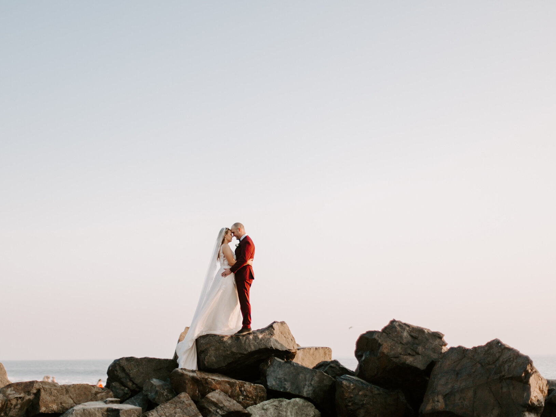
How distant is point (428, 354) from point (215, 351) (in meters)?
4.32

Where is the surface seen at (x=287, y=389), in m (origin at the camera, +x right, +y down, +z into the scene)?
(0.18, 3.62, 10.16)

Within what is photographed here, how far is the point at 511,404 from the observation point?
26.7 feet

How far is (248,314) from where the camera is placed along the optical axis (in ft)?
37.8

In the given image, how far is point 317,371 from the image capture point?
1045 cm

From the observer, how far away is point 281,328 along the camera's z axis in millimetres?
11521

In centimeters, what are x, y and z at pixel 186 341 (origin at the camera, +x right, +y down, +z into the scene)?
(-199, 292, 1101)

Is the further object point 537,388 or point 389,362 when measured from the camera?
point 389,362

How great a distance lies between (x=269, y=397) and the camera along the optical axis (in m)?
10.5

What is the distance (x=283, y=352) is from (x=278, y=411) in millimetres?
1556

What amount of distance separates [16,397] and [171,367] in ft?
10.7

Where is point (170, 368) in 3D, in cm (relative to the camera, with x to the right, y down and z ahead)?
(-247, 368, 1154)

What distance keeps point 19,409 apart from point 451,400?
800cm

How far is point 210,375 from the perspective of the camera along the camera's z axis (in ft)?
34.7

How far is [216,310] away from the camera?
11.5 meters

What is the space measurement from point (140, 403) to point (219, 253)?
11.9 ft

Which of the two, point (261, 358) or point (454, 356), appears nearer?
point (454, 356)

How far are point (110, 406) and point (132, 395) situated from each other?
1.99 meters

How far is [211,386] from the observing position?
1012 centimetres

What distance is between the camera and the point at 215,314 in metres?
11.5
